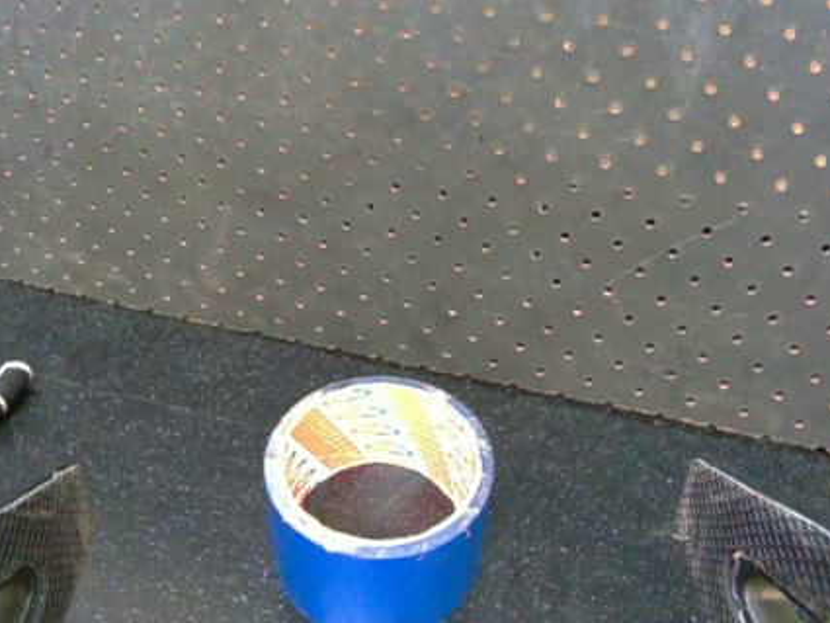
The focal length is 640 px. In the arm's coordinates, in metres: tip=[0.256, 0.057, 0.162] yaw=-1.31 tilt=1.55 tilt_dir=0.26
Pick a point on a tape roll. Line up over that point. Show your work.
Tape roll: at (379, 495)
Going straight down, the gripper lands: below the image
Offset right in the image ≈ 0.000 m
Offset up in the image ≈ 0.132 m
Image right, in the arm's axes = (cos(yaw), sin(yaw)) = (cos(-1.31), sin(-1.31)) = (0.258, -0.966)
Image up, in the arm's axes = (-sin(yaw), cos(yaw)) = (0.966, 0.258)
Move = offset right · image right + offset up · image up = 0.000 · (0.258, -0.966) + 0.132 · (0.966, 0.258) = (0.128, 0.034) m
Goal = tip + move = (0.256, 0.057) + (0.128, 0.034) = (0.384, 0.091) m
Length of the move = √(0.128² + 0.034²) = 0.132 m
Lined up to begin with (within 0.02 m)? 0.132 ≥ 0.02, so no
